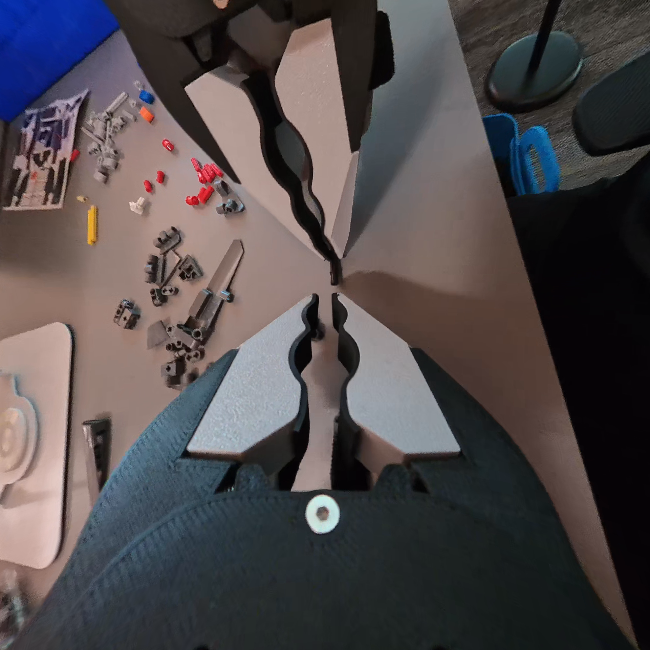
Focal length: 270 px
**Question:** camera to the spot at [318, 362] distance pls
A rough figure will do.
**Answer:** About 17 centimetres.

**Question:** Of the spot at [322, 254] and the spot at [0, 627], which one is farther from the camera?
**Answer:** The spot at [0, 627].

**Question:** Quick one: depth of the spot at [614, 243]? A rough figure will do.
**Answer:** About 17 centimetres.

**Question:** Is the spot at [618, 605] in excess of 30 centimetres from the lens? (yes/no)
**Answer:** No.

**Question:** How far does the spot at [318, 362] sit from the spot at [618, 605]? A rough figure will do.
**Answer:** About 16 centimetres.

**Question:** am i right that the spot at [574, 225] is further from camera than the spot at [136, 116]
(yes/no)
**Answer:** No.

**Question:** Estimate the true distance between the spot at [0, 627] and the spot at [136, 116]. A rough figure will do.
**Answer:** About 49 centimetres.

